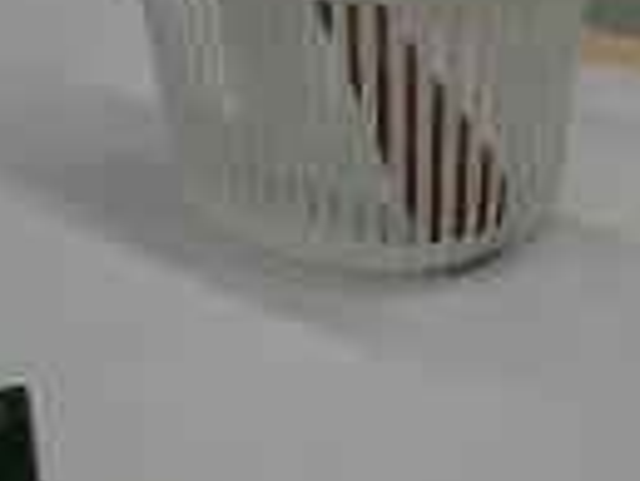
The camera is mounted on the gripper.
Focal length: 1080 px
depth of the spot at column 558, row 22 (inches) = 11.7
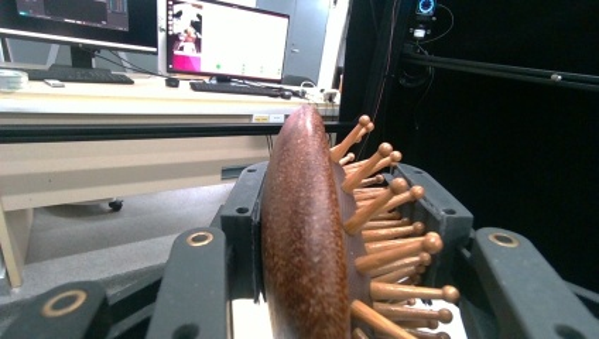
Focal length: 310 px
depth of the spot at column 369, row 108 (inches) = 54.1
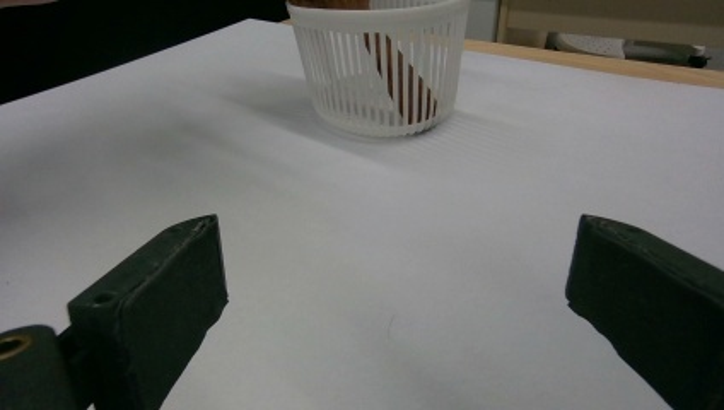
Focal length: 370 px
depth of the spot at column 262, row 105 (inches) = 14.7
